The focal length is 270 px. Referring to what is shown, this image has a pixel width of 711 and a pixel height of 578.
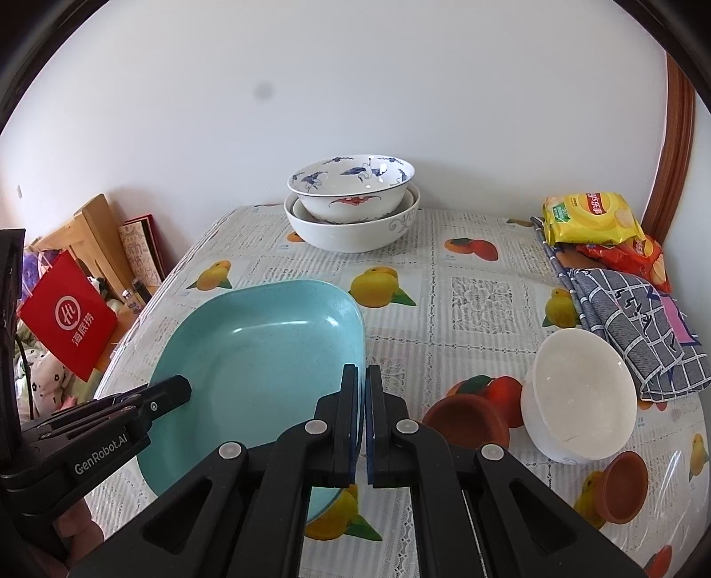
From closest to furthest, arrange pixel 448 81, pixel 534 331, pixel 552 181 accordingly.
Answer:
pixel 534 331
pixel 448 81
pixel 552 181

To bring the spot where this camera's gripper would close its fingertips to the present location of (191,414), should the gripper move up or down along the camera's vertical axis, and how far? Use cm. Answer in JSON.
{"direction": "down", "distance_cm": 3.6}

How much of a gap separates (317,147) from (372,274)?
0.28 metres

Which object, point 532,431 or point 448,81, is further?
point 448,81

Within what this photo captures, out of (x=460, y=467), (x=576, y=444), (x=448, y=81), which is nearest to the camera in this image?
(x=460, y=467)

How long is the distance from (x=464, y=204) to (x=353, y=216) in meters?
0.25

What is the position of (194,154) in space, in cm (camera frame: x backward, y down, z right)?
(-45.5, -32.9, -36.7)

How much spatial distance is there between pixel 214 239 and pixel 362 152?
31.2 centimetres

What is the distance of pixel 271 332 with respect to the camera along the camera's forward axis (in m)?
0.18

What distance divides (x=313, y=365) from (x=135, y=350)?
0.31 m

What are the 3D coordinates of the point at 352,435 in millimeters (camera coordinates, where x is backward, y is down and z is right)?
(-79, 41, -3)

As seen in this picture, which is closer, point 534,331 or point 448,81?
point 534,331

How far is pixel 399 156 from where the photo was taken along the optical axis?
42.6 centimetres

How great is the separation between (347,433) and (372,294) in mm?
249

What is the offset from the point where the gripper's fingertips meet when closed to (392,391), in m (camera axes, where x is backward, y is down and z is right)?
(-0.109, 0.043, 0.027)

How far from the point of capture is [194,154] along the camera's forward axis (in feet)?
1.49

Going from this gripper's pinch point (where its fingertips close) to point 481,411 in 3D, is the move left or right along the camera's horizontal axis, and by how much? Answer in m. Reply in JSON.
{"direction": "right", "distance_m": 0.094}

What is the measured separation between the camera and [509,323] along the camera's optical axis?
0.923 feet

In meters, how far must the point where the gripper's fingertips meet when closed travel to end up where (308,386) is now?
0.04

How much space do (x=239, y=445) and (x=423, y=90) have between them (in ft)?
1.61

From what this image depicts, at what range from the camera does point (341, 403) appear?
91 millimetres

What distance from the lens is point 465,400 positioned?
19.6 centimetres

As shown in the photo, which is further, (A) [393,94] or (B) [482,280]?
(A) [393,94]

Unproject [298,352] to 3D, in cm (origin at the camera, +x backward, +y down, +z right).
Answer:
(-16.4, 3.0, -3.9)

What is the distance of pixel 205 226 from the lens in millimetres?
584

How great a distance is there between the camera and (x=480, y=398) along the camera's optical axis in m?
0.19

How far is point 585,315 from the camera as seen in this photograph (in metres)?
0.26
